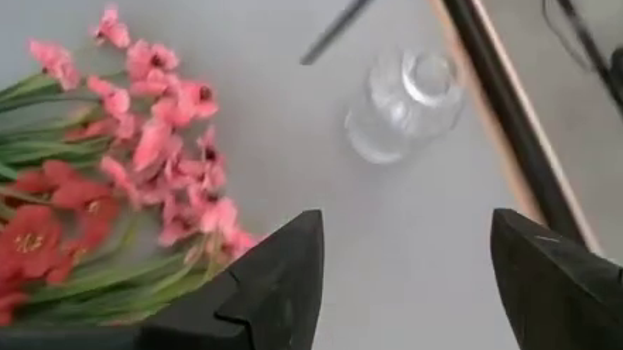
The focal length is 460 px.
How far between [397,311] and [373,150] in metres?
0.124

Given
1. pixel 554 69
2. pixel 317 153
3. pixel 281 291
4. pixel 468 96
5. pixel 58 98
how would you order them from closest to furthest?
pixel 281 291
pixel 58 98
pixel 317 153
pixel 468 96
pixel 554 69

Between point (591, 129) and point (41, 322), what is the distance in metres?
1.914

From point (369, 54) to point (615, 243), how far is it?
1.580 m

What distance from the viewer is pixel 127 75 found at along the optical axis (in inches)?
13.57

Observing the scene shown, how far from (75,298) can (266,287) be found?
258mm

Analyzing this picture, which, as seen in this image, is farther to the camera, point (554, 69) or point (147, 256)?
point (554, 69)

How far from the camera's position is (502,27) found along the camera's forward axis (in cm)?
175.3

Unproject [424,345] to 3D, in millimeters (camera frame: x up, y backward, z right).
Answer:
(-126, -336, 84)

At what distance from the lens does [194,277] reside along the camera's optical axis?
11.45 inches

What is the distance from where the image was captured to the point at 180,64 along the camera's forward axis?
362 millimetres

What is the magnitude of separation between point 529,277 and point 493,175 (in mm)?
342

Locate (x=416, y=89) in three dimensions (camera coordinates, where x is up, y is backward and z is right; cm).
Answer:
(5.6, -29.1, 6.9)

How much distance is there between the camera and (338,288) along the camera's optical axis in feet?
1.100

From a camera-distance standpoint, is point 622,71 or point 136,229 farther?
point 622,71

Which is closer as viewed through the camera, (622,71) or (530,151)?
(530,151)

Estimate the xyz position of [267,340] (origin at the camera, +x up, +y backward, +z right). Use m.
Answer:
(-0.023, -0.065, -0.006)

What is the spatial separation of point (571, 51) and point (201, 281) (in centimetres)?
200.7

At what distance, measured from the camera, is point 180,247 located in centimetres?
31.1

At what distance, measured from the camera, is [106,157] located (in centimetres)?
28.5

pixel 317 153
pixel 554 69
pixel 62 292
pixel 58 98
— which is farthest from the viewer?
pixel 554 69

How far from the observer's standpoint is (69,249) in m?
0.266

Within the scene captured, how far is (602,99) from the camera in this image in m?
1.757
